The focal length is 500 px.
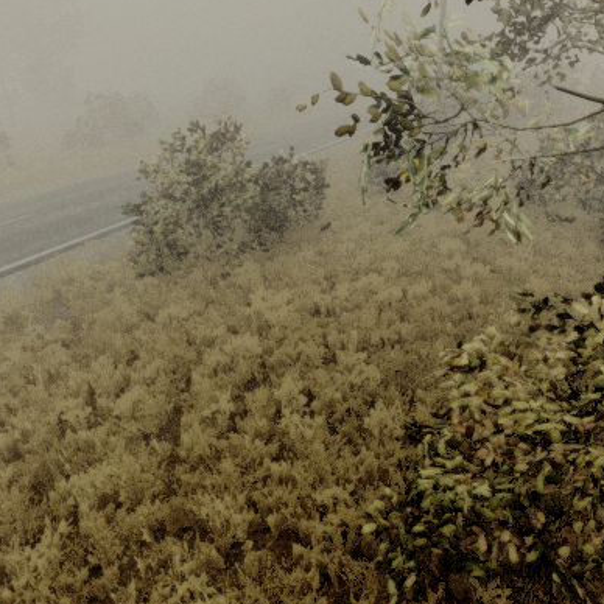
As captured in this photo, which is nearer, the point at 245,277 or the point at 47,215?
the point at 245,277

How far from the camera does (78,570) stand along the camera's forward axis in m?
5.38

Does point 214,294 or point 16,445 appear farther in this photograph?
point 214,294

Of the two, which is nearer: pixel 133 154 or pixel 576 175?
pixel 576 175

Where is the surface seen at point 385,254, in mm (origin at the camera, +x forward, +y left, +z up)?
(11522, -1957, 1131)

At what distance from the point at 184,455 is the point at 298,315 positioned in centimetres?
313

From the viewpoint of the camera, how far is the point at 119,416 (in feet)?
25.5

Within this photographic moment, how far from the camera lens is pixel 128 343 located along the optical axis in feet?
29.5

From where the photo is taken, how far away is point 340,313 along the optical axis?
32.4 feet

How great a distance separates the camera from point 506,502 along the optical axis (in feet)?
11.8

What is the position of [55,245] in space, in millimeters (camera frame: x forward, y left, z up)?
(14292, 6951, 1642)

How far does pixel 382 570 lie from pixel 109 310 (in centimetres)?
716

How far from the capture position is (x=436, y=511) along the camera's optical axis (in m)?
4.11

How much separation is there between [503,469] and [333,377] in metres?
3.34

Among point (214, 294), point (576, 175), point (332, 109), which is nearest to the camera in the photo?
point (214, 294)

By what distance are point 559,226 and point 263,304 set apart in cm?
829

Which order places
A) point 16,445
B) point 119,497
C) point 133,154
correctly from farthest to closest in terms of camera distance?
point 133,154, point 16,445, point 119,497

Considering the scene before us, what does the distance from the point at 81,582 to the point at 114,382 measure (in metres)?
3.45

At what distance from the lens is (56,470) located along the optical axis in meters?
6.35

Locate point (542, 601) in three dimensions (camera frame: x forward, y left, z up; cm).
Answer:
(475, -227, -280)

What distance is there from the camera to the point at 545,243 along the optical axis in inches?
440

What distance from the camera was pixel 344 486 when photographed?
614 centimetres
